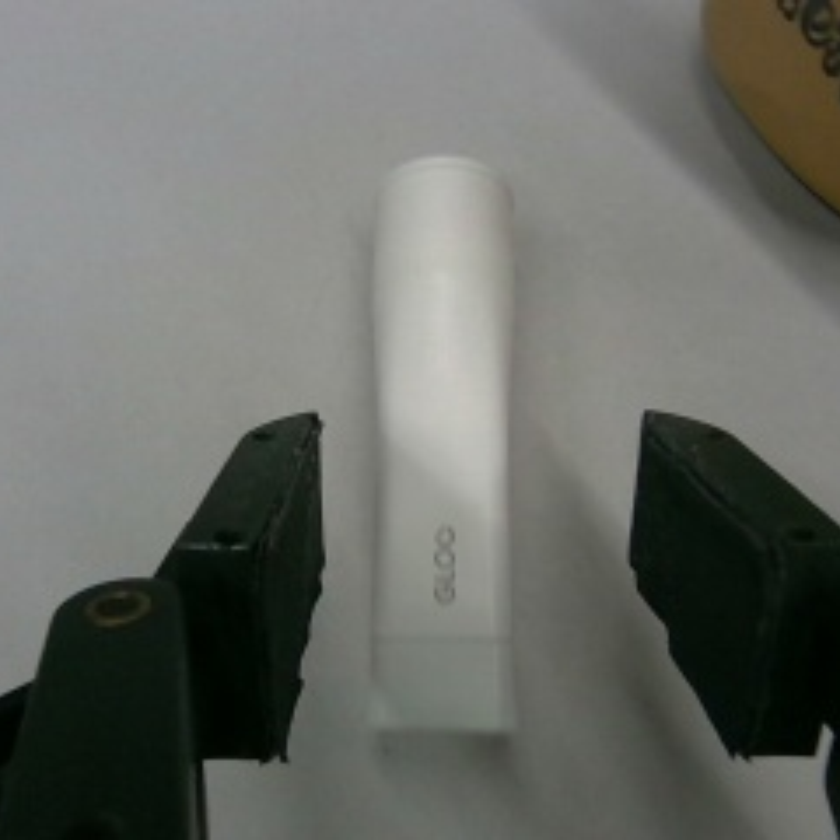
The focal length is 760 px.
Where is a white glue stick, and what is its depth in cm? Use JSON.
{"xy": [446, 264], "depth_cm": 13.2}
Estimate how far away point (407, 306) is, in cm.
13.1
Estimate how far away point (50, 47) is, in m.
0.17
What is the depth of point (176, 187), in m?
0.16
